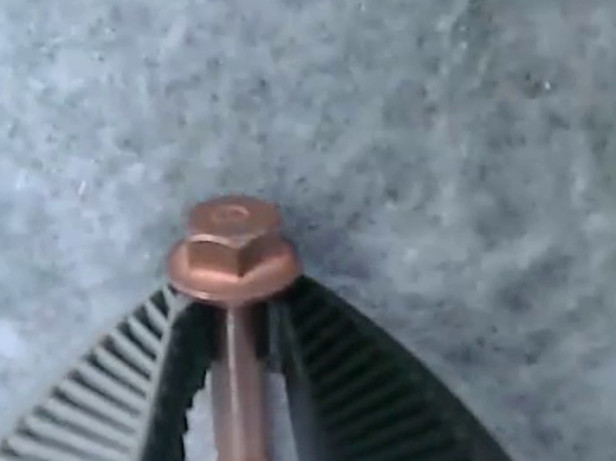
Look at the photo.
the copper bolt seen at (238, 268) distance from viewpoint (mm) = 111
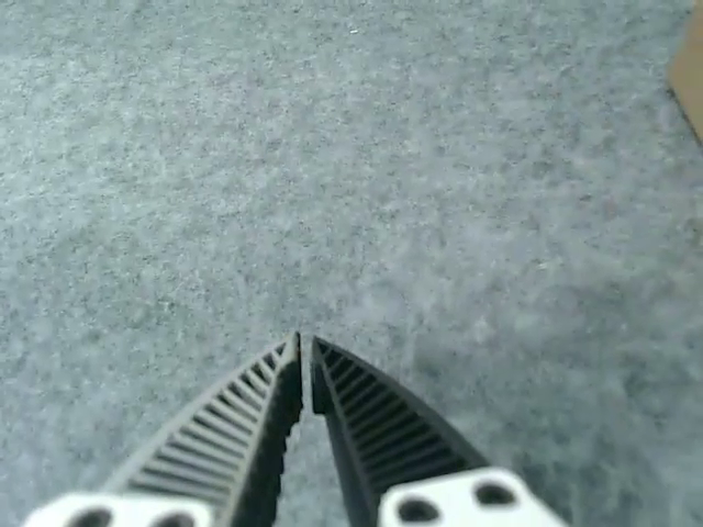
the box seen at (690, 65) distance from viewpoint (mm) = 215
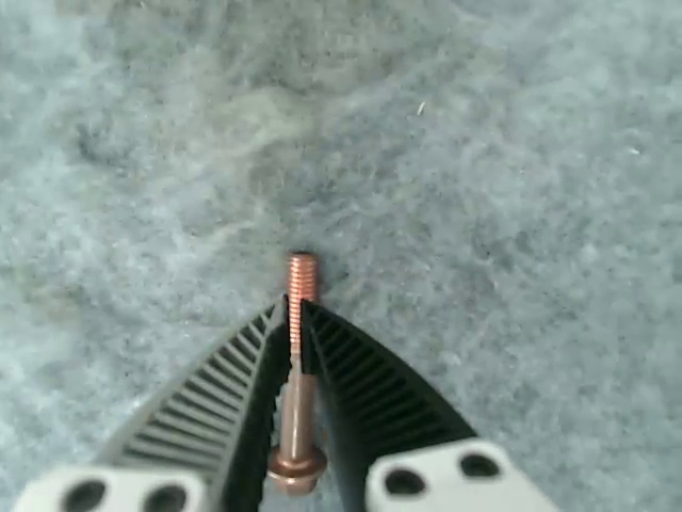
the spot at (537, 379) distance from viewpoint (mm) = 154
